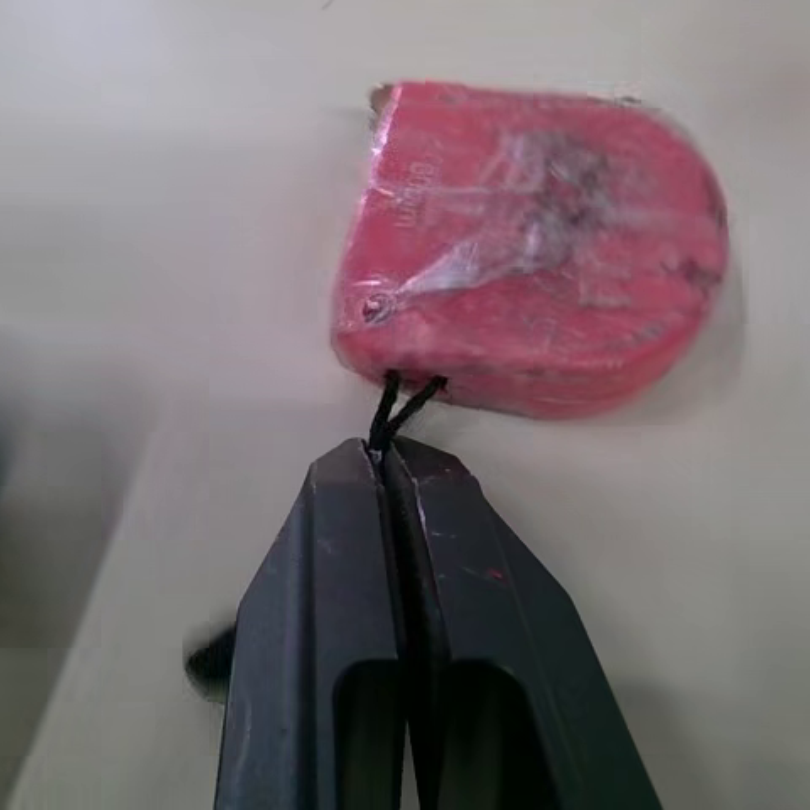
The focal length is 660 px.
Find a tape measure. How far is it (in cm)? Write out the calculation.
Position in the image: (529, 253)
Edges: (354, 221), (720, 285)
Span in pixels = √((720 - 354)² + (285 - 221)²) = 372 px
Physical span ≈ 5.3 cm
Depth = focal length × physical span / span in pixels = 660 × 5.3 / 372 = 9.4 cm
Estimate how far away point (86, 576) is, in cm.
9.1
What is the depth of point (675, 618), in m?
0.08
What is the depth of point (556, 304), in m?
0.09
